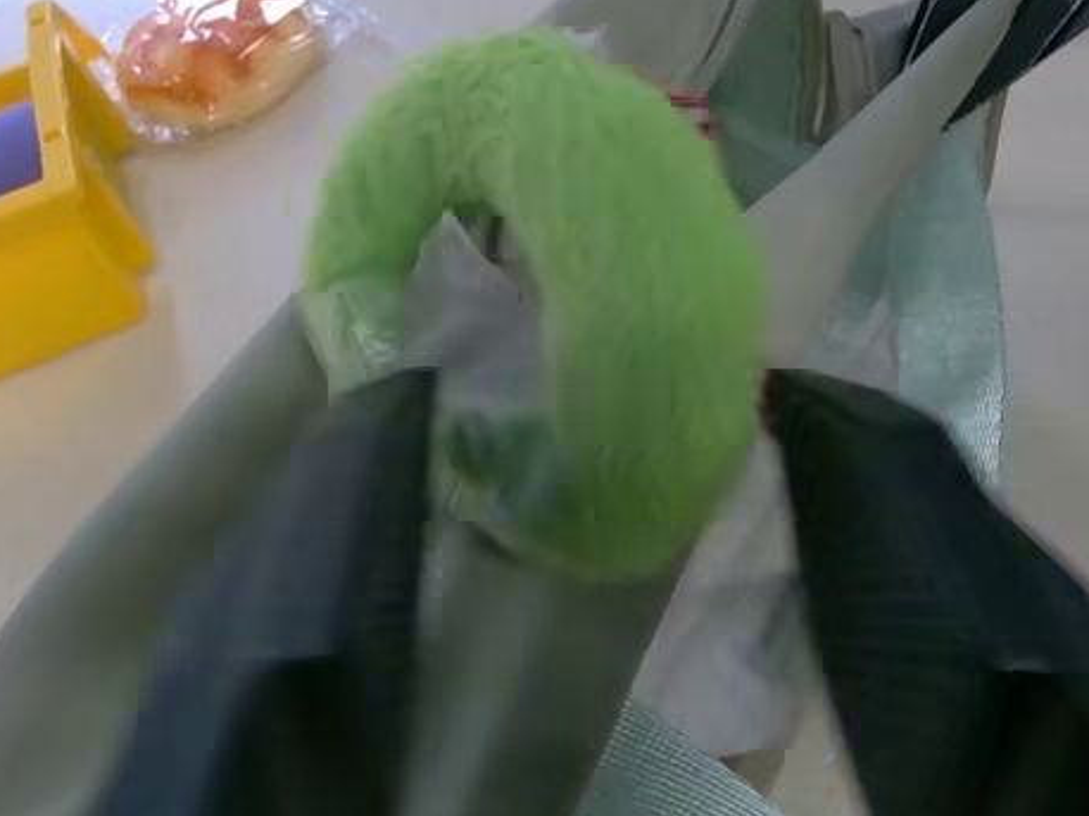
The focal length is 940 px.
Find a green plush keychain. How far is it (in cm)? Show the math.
Pixel: (514, 127)
Endpoints: (398, 83), (725, 488)
Size in the image = √((725 − 398)² + (488 − 83)²) = 521 px
Actual size ≈ 5.9 cm
Distance from the camera = focal length × actual size / size in the image = 940 × 5.9 / 521 = 10.6 cm
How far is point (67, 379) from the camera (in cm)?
35.2
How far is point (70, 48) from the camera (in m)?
0.38
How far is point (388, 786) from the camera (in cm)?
7.2
